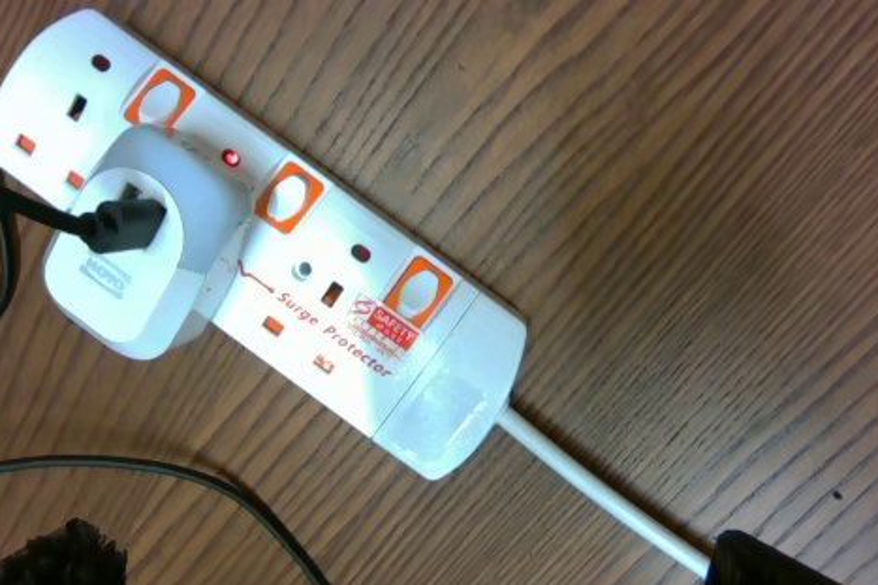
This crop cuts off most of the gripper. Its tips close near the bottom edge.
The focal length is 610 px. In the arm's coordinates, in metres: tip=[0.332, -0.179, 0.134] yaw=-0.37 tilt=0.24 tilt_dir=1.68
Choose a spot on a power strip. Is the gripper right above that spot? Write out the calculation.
Power strip: pixel (350, 309)
Where the gripper would land: (453, 366)
Gap right in the picture ≈ -0.035 m
Gap up in the picture ≈ 0.018 m
Picture right, in the arm's axes = (cos(yaw), sin(yaw)) = (cos(-0.37), sin(-0.37)) = (0.932, -0.362)
Picture up, in the arm's axes = (-sin(yaw), cos(yaw)) = (0.362, 0.932)
Move = gap right × picture right + gap up × picture up = -0.035 × (0.932, -0.362) + 0.018 × (0.362, 0.932) = (-0.026, 0.029) m
New position = tip + move = (0.332, -0.179) + (-0.026, 0.029) = (0.306, -0.150) m
Distance to move = √((-0.026)² + 0.029²) = 0.039 m
Lined up (within 0.02 m)? 0.039 ≥ 0.02, so no
